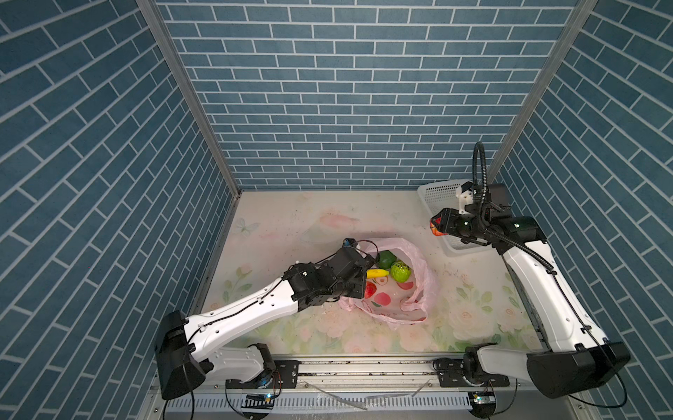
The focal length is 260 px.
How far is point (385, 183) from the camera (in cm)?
125.6
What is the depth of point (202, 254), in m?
1.002
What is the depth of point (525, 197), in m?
0.979
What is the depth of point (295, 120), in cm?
99.8
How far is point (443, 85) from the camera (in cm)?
89.8
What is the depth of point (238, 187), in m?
1.260
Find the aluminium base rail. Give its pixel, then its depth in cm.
(370, 373), 76.9 cm
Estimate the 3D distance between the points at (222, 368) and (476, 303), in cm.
79.4
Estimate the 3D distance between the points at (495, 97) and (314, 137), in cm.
68.8
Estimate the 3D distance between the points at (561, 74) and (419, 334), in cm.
95.1
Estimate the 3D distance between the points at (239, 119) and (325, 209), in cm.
50.2
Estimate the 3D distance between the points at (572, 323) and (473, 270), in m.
0.595
